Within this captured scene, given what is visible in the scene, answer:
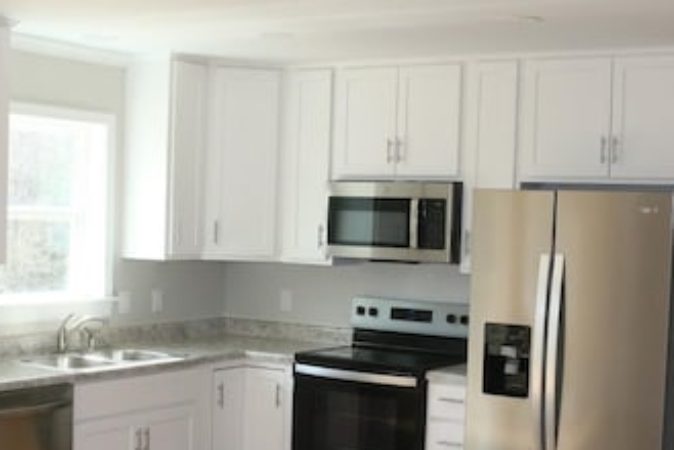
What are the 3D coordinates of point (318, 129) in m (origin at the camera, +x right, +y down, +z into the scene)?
(-0.10, -0.49, 5.93)

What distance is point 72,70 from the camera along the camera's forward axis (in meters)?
5.67

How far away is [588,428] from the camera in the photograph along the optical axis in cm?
467

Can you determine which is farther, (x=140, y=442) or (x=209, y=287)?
(x=209, y=287)

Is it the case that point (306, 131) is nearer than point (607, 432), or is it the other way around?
point (607, 432)

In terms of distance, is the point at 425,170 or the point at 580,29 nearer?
the point at 580,29

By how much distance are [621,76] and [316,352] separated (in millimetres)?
1969

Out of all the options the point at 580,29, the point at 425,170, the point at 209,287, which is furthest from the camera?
the point at 209,287

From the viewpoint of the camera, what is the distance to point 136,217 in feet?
19.3

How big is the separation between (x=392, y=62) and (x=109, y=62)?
144 centimetres

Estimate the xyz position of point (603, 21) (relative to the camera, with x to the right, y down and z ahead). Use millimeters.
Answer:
(1029, -784, 4421)

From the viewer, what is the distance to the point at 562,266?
470 cm

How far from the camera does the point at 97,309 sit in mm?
5840

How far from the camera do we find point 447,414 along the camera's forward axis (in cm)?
521

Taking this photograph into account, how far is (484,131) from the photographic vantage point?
5.41 meters

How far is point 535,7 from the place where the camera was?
4.19 meters

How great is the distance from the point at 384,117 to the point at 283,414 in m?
1.59

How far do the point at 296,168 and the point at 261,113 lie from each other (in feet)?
1.14

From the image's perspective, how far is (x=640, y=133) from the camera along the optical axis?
5.02 meters

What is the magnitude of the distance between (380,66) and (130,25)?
1.34 m

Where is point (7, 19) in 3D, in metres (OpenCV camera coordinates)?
(-1.36, -0.84, 4.74)

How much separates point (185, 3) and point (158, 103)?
1483mm

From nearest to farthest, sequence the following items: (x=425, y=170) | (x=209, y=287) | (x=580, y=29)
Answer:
(x=580, y=29) < (x=425, y=170) < (x=209, y=287)
